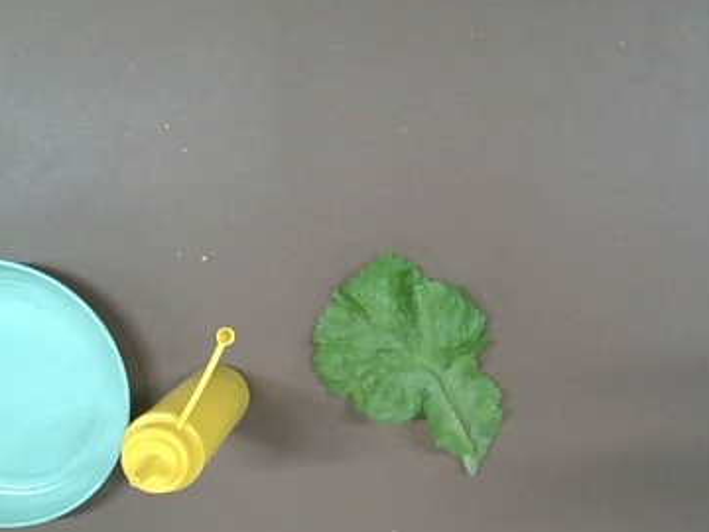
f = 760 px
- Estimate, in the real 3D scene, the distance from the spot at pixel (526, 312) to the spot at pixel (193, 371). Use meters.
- That's roughly 0.25 m.
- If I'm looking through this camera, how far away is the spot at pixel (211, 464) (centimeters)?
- Somewhere near 57 cm.
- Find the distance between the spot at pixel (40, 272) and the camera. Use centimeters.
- 54 cm.
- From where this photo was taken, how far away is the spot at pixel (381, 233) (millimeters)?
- Close to 547 mm.
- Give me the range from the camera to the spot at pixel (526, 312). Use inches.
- 21 in.
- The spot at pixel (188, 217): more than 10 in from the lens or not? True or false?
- true
